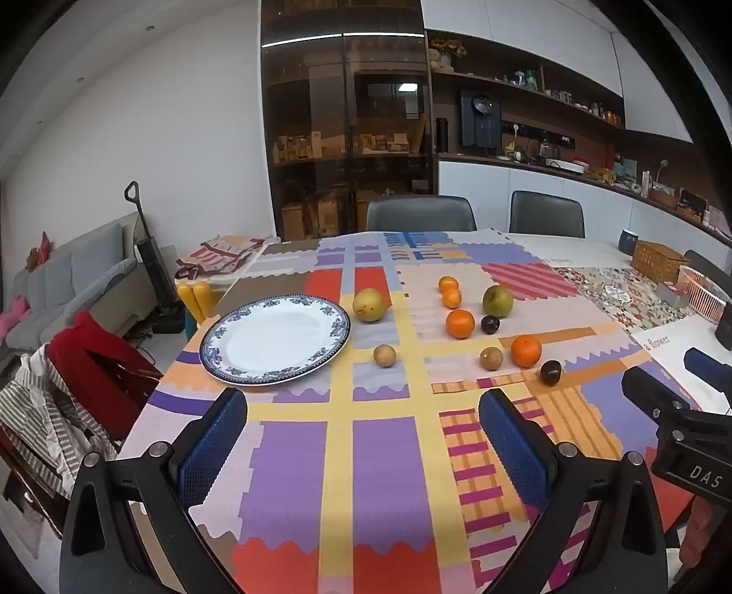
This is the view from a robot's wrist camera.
1. quick q: the yellow pear @ <369, 305> under 760 mm from the cam? Answer yes or no.
Yes
2. How far does the green pear @ <497, 300> sit from the blue-rimmed white plate @ <275, 338>? Roughly is fine.
324 mm
3. For this photo, is the blue-rimmed white plate @ <275, 338> or the spot at pixel <272, 496> closer to the camera?
The spot at pixel <272, 496>
4. How far is the spot at pixel <257, 209> from me, looking through this camera? Roughly is fine.
1611 mm
5. Need to know the nearer one: the spot at pixel <239, 465> or the green pear @ <497, 300>.
The spot at pixel <239, 465>
6. Of the two, the spot at pixel <535, 300> and the patchwork cloth @ <380, 457>, which one is farther back?
The spot at pixel <535, 300>
7. I want to know how far the yellow pear @ <369, 305> is from the patchwork cloth @ <380, 457>. Roughly is fine.
212 mm
